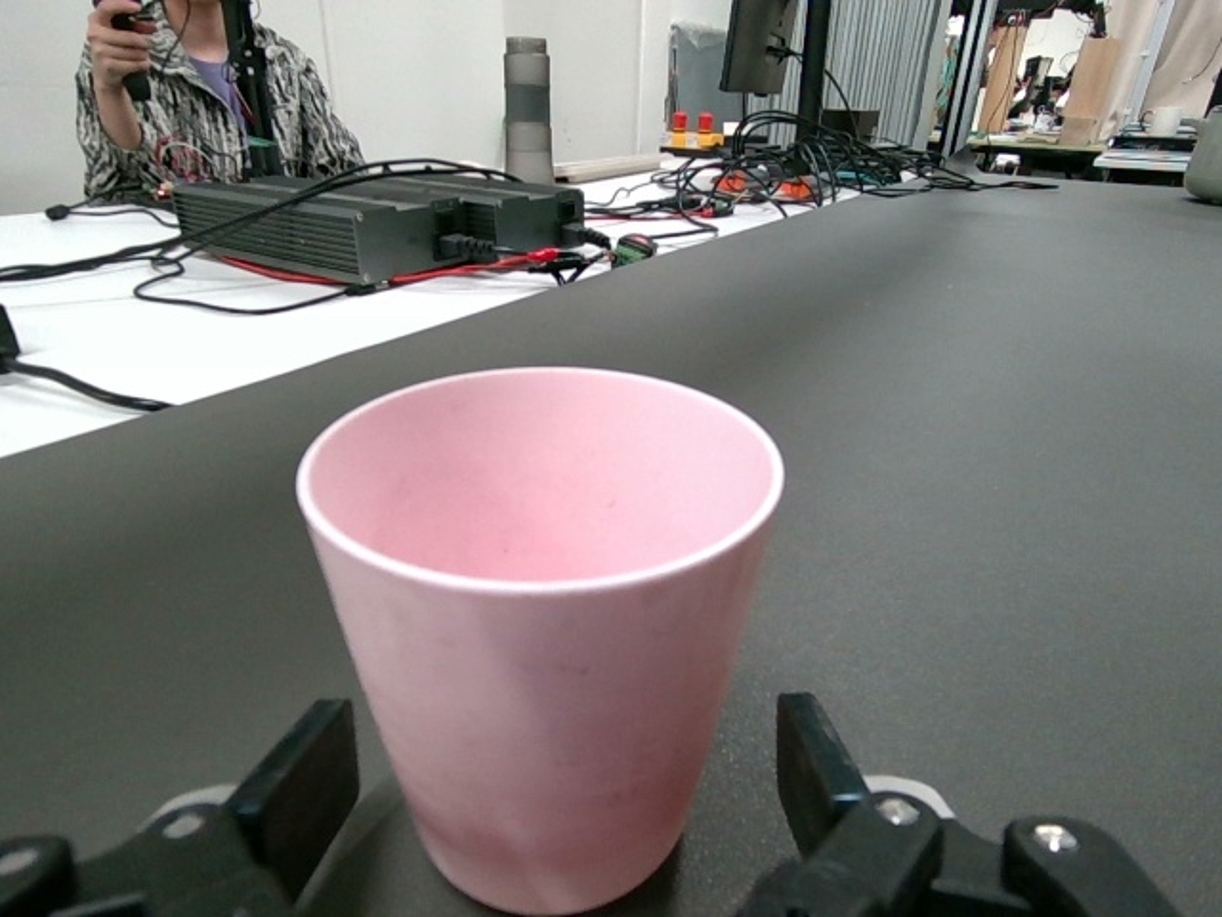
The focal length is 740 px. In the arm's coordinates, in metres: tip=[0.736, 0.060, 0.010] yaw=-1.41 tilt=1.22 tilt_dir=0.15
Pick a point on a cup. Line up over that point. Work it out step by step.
Cup: pixel (541, 539)
Going straight down, the gripper lands at: (571, 760)
Error right in the picture ≈ -0.007 m
Error up in the picture ≈ 0.015 m
Picture right, in the arm's axes = (cos(yaw), sin(yaw)) = (cos(-1.41), sin(-1.41)) = (0.160, -0.987)
Picture up, in the arm's axes = (-sin(yaw), cos(yaw)) = (0.987, 0.160)
Move = error right * picture right + error up * picture up = -0.007 * (0.160, -0.987) + 0.015 * (0.987, 0.160) = (0.014, 0.009) m
Target = tip + move = (0.736, 0.060) + (0.014, 0.009) = (0.750, 0.069) m
Length of the move = sqrt(0.014^2 + 0.009^2) = 0.017 m
Lined up to begin with (within 0.02 m)? 0.017 < 0.02, so yes
